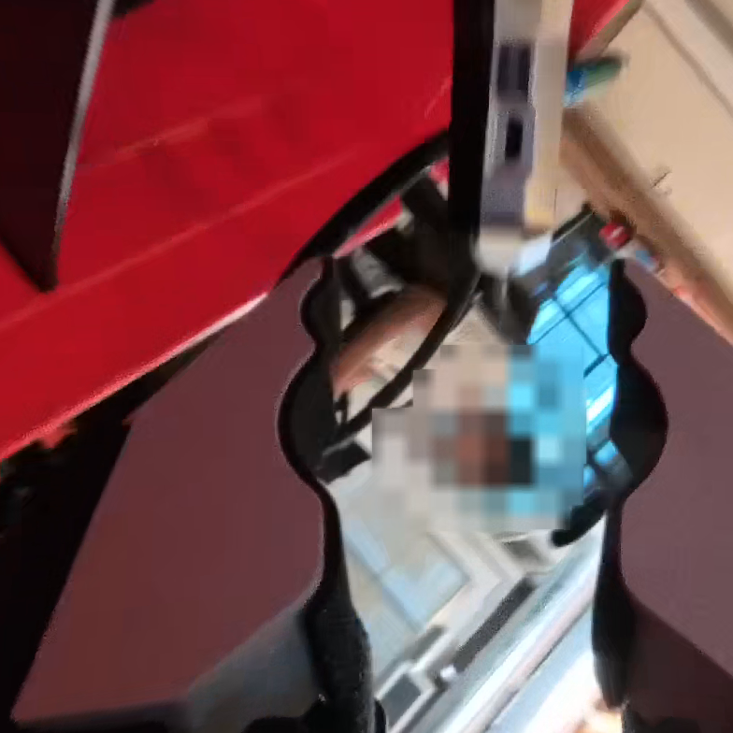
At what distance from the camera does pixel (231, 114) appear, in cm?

23.2 centimeters

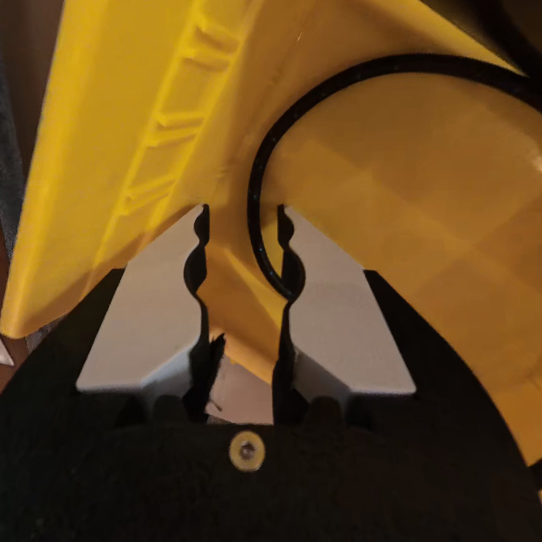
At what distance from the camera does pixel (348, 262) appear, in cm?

10.0 centimeters

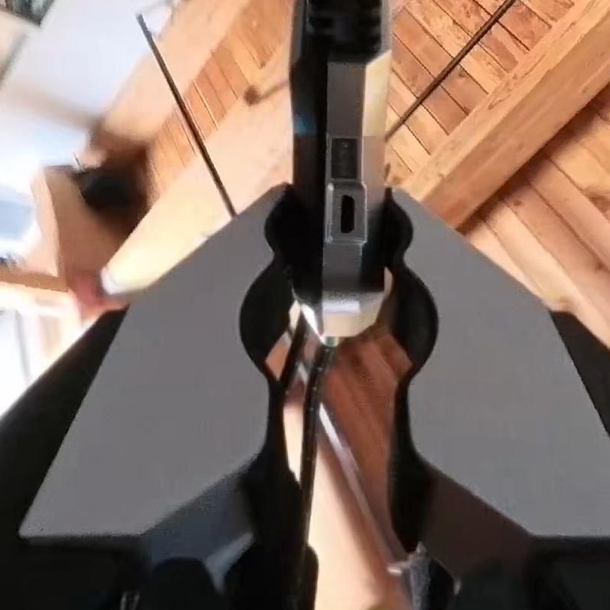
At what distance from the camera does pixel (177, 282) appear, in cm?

10.3 centimeters

